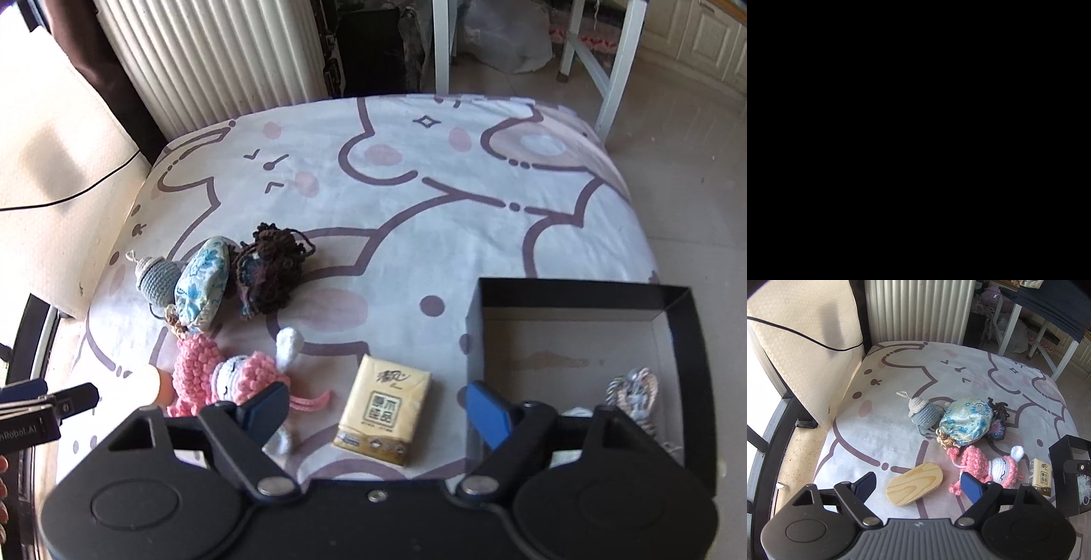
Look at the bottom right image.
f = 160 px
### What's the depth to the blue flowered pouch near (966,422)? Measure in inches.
10.0

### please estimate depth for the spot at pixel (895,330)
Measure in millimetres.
486

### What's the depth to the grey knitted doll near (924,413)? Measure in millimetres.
278

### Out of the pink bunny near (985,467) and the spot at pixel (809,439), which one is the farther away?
spot at pixel (809,439)

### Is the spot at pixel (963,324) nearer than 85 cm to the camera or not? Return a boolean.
True

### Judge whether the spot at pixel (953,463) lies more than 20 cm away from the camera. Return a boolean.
True

